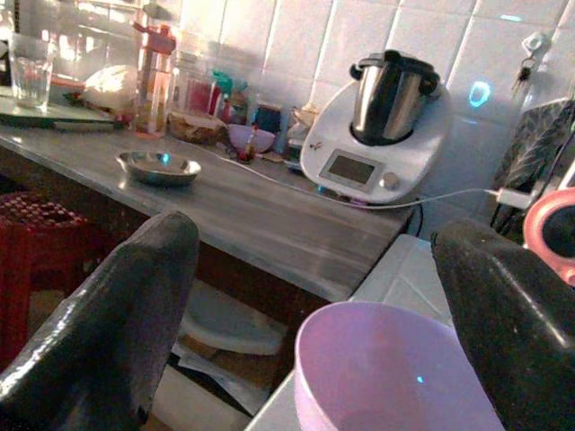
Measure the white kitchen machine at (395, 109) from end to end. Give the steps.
True span ≈ 31.1 cm
Edge pixels: (341, 193), (425, 63)
Span in the image = √((425 - 341)² + (193 - 63)²) = 155 px
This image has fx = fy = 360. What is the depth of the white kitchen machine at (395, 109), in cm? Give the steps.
Depth = focal length × true span / span in the image = 360 × 31.1 / 155 = 72.2 cm
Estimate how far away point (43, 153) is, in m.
0.584
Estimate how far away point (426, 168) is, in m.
0.733
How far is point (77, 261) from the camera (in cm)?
88.0
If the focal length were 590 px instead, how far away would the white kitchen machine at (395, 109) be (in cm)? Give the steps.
Depth = focal length × true span / span in the image = 590 × 31.1 / 155 = 118.4 cm
